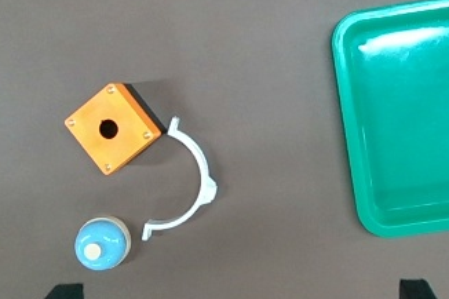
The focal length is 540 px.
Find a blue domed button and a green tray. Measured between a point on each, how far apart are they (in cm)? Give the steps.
Blue domed button: pixel (103, 239), depth ≈ 62.5 cm
Green tray: pixel (431, 170), depth ≈ 63.7 cm
Gap in the image plane ≈ 39.7 cm
Depth gap = 63.7 - 62.5 = 1.2 cm
Distance = √(gap in the image plane² + depth gap²) = √(39.7² + 1.2²) = 39.7 cm
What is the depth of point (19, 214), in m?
0.665
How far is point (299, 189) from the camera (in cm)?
64.7
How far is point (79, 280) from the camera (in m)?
0.664
